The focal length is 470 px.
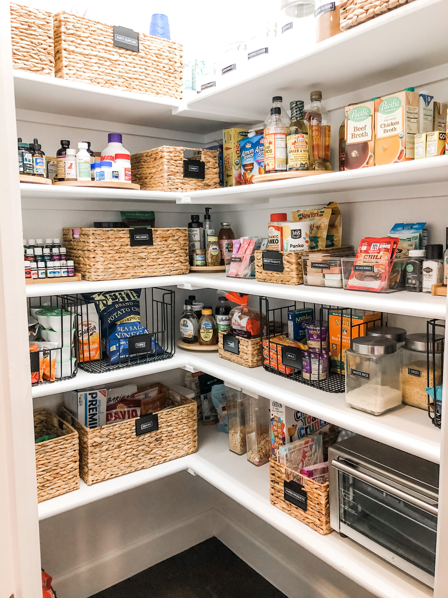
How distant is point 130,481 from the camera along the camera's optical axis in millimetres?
1808

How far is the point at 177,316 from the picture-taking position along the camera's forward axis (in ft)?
7.89

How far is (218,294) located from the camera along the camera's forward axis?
8.06 feet

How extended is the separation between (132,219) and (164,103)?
0.52 meters

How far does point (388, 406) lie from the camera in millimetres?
1305

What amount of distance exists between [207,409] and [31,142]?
4.70 ft

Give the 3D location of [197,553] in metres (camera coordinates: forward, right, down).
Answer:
(2.42, -0.14, 1.32)

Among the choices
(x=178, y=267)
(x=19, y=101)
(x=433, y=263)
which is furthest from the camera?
(x=178, y=267)

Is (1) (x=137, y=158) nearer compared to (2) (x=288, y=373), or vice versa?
(2) (x=288, y=373)

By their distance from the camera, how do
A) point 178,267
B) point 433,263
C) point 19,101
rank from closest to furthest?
point 433,263 → point 19,101 → point 178,267

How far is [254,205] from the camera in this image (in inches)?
85.0

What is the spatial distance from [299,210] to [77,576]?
1.89 metres

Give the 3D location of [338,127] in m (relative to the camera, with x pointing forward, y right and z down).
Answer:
(1.71, 0.42, -0.63)

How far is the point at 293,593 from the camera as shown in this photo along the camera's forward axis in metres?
2.09

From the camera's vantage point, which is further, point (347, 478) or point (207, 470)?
point (207, 470)

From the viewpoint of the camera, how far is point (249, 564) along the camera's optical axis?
232 cm

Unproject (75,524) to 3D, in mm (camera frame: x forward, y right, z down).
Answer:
(2115, -674, 1025)

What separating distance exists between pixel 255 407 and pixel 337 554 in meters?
0.67

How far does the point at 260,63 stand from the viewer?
1.48m

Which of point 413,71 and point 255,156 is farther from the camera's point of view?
point 255,156

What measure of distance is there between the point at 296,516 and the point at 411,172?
1.11 meters

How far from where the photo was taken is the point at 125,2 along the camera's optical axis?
2.10 m

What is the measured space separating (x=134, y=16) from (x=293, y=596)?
2724 millimetres
